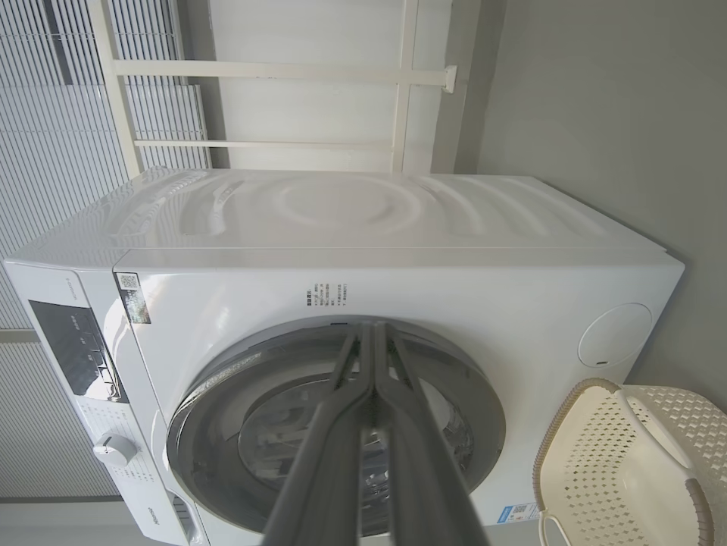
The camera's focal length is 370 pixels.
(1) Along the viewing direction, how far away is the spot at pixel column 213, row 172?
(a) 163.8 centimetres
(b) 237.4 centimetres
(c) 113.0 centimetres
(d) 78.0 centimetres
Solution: d
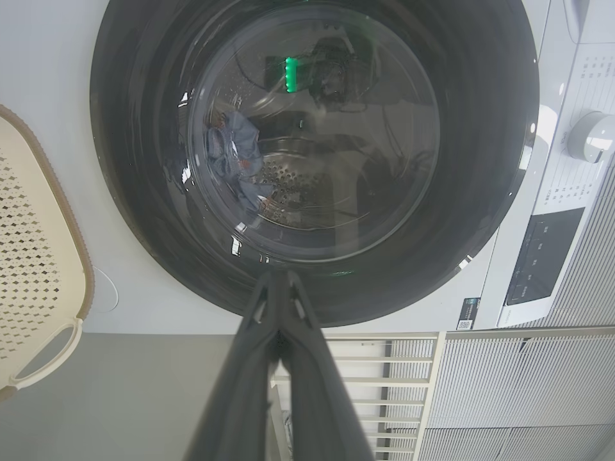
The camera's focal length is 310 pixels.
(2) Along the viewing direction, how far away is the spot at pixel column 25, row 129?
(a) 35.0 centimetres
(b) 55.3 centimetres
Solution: a
